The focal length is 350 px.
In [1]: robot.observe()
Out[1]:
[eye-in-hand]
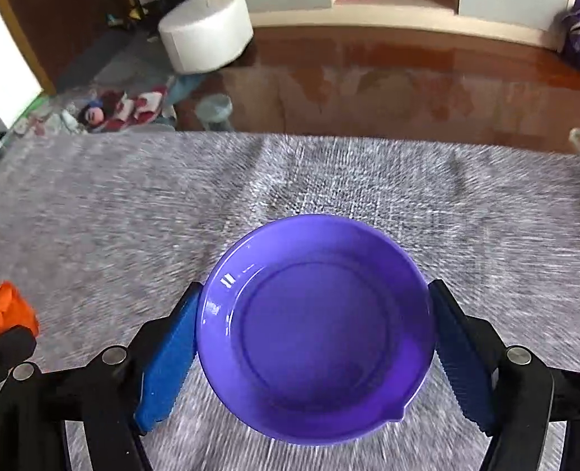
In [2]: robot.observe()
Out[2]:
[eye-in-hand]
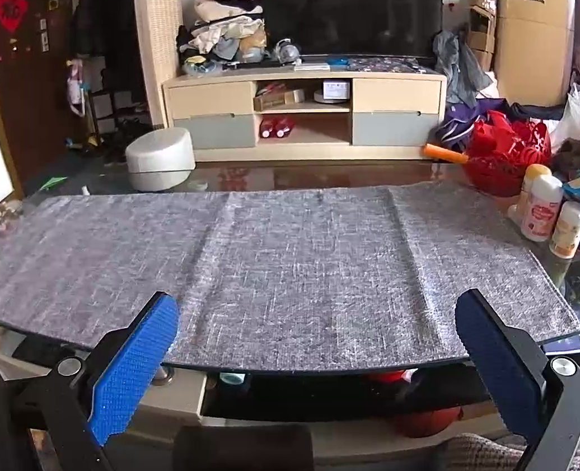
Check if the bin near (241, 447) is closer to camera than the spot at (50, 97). yep
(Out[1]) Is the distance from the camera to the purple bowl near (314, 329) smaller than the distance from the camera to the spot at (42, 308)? yep
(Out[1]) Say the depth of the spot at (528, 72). 89.0 cm
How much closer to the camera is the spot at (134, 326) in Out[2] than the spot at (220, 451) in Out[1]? 9.2 cm
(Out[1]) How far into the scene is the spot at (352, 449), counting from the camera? 17.4 cm
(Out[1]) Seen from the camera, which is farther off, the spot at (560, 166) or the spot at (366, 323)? the spot at (560, 166)
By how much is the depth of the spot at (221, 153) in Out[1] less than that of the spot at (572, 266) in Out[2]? 8.2 cm
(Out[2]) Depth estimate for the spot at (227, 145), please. 178.4 cm
